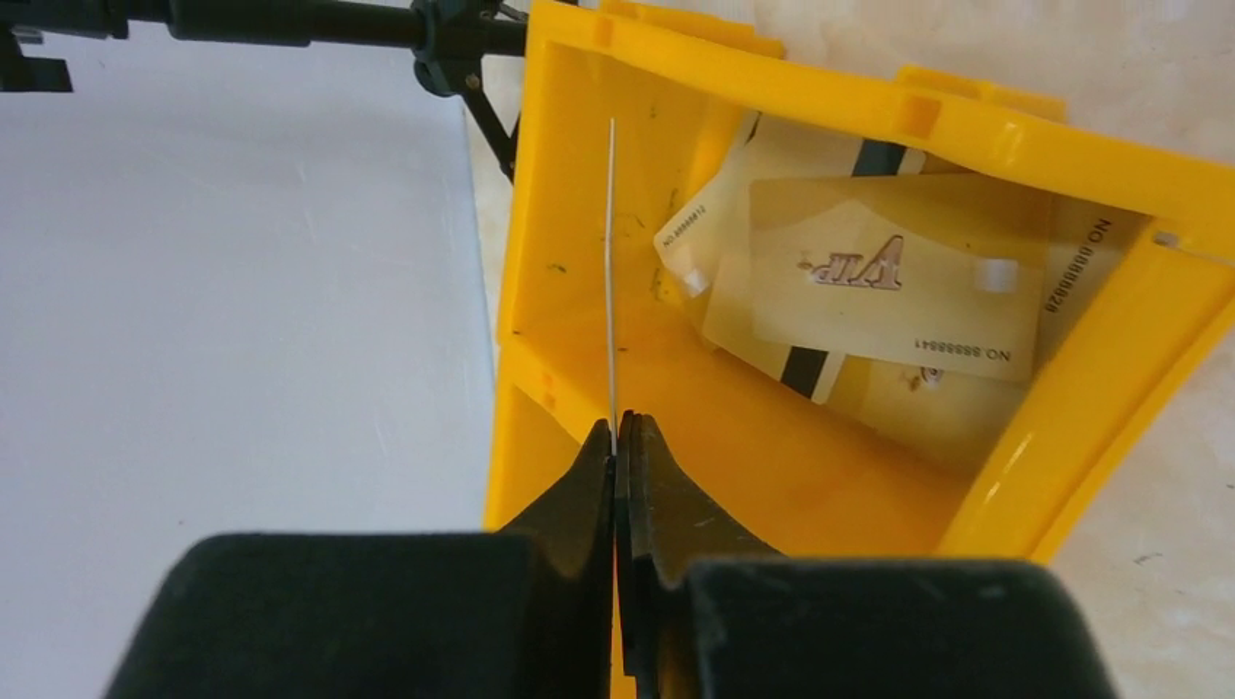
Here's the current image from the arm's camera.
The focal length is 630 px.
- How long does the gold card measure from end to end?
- 84 millimeters.
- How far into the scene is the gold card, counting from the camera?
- Looks like 178 millimeters.
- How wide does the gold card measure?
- I'd estimate 53 millimeters.
